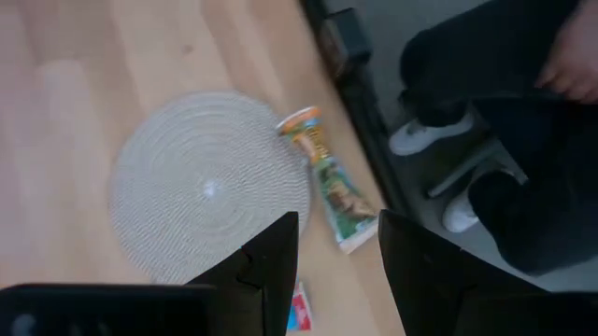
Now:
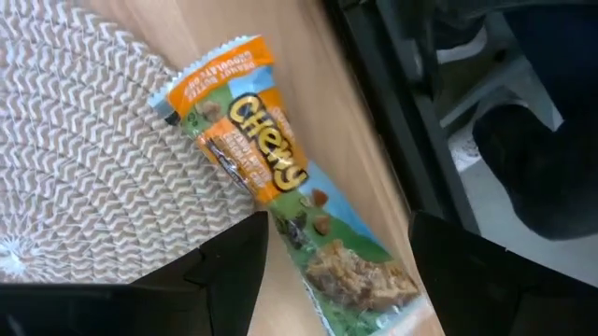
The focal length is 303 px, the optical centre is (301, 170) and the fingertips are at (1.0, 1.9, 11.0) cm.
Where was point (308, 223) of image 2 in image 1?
[328, 171]
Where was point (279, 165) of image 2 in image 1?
[320, 149]
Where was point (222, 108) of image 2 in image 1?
[304, 130]
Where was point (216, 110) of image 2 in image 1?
[301, 130]
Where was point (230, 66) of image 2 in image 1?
[304, 116]
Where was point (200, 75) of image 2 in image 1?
[296, 118]
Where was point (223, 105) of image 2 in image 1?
[304, 129]
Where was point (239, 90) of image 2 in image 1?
[309, 123]
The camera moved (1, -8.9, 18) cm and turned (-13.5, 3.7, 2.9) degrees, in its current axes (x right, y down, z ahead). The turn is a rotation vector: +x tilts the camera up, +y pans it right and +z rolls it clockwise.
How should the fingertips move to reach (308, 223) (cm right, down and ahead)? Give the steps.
Same point in image 1: (328, 171)
Lens distortion: small
With the camera's turn undone = (328, 171) rotated by (13.5, -3.7, -2.9) degrees = (307, 98)
Shift in y = 98 - 223 = -125 px
Pixels from centre = 98 - 170 = -72 px
Depth = (focal length * move down - pixels from centre * move ahead) / shift = (303 * (-8.9) - (-72) * 18) / (-125) = (-2696.7 - (-1296)) / (-125) = -1400.7 / (-125) = 11.2 cm
Right of the camera = (x - centre x) * depth / focal length = (308 - 301) * 11.2 / 303 = 0.3 cm
Down from the camera = (y - centre y) * depth / focal length = (223 - 170) * 11.2 / 303 = 2.0 cm
From the fingertips = (right, down, depth) - fingertips = (0.3, 2.0, 11.2) - (1.0, 1.9, 11.0) = (-0.7, 0.1, 0.2) cm
Between the fingers? yes
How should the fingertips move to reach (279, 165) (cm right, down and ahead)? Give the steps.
Same point in image 1: (320, 149)
Lens distortion: small
With the camera's turn undone = (320, 149) rotated by (13.5, -3.7, -2.9) degrees = (298, 74)
Shift in y = 74 - 165 = -91 px
Pixels from centre = 74 - 170 = -96 px
Depth = (focal length * move down - pixels from centre * move ahead) / shift = (303 * (-8.9) - (-96) * 18) / (-91) = (-2696.7 - (-1728)) / (-91) = -968.7 / (-91) = 10.6 cm
Right of the camera = (x - centre x) * depth / focal length = (279 - 301) * 10.6 / 303 = -0.8 cm
Down from the camera = (y - centre y) * depth / focal length = (165 - 170) * 10.6 / 303 = -0.2 cm
From the fingertips = (right, down, depth) - fingertips = (-0.8, -0.2, 10.6) - (1.0, 1.9, 11.0) = (-1.8, -2.1, -0.4) cm
Between the fingers? no
